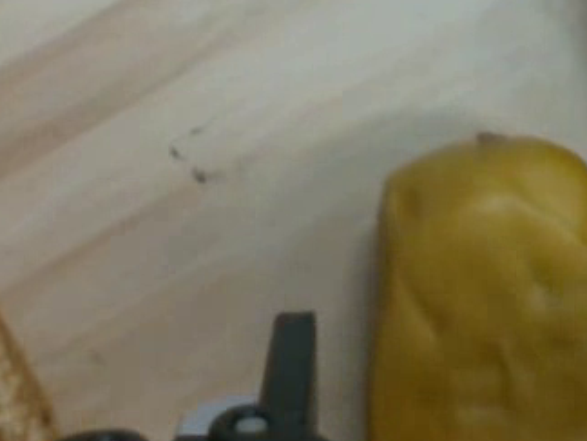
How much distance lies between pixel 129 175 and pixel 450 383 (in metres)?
0.10

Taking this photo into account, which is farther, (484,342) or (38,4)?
(38,4)

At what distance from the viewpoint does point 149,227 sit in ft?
0.89

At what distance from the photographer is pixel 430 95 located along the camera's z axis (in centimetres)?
26.5

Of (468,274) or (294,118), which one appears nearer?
(468,274)

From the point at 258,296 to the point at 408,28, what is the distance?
0.07m

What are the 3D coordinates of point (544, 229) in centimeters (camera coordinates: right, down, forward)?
(5.0, 0.2, 21.5)

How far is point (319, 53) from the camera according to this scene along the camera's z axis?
268mm

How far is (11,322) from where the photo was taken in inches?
10.71

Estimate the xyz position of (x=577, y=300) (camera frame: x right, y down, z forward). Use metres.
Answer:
(0.055, 0.016, 0.213)

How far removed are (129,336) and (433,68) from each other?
9.8cm

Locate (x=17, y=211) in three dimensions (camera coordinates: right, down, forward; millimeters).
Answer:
(-67, -2, 273)

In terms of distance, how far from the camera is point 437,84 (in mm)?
265

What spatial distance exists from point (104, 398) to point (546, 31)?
138 millimetres

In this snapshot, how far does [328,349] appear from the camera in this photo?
0.865 feet

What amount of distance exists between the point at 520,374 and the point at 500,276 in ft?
0.06

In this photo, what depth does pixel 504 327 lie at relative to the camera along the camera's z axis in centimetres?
21.2

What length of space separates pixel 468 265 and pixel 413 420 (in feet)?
0.10

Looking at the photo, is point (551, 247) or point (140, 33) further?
point (140, 33)

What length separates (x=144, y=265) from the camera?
0.27 m

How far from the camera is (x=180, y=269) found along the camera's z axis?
0.27 meters
